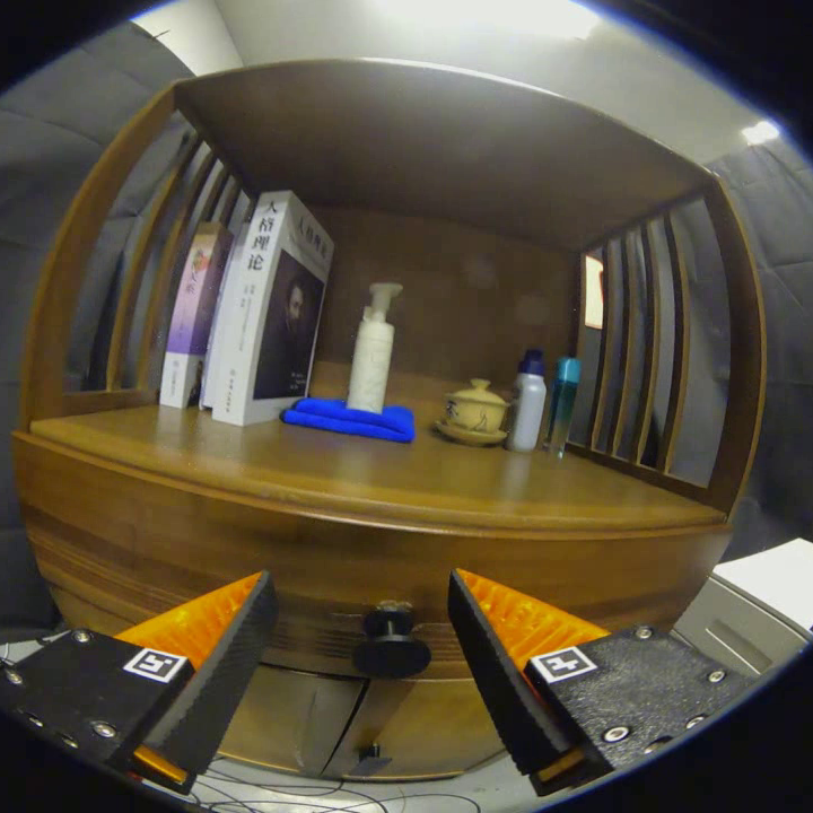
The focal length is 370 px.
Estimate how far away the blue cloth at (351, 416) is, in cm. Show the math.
Real size: about 13.0 cm
Edges: (290, 407), (414, 426)
Size in pixels = sqrt((414 - 290)^2 + (426 - 407)^2) = 125 px
Distance from the camera = focal length * real size / size in pixels = 370 * 13.0 / 125 = 38.5 cm
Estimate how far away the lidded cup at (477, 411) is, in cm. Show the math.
Real size: about 7.1 cm
Edges: (445, 409), (506, 414)
Size in pixels = sqrt((506 - 445)^2 + (414 - 409)^2) = 61 px
Distance from the camera = focal length * real size / size in pixels = 370 * 7.1 / 61 = 43.1 cm
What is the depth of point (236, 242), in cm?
33.6
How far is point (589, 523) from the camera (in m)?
0.18
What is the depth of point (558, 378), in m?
0.42
